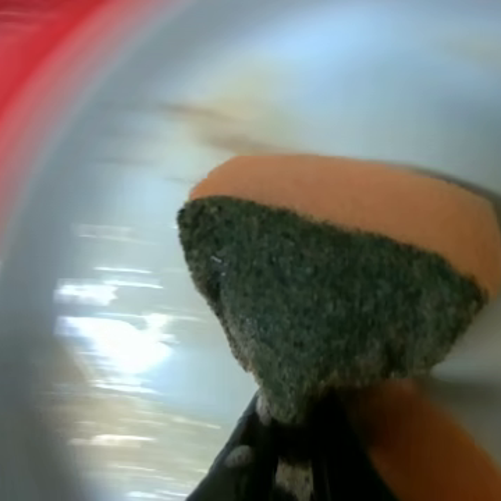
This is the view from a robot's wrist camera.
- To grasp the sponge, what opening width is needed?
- Around 6.1 centimetres
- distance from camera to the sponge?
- Around 8.1 centimetres
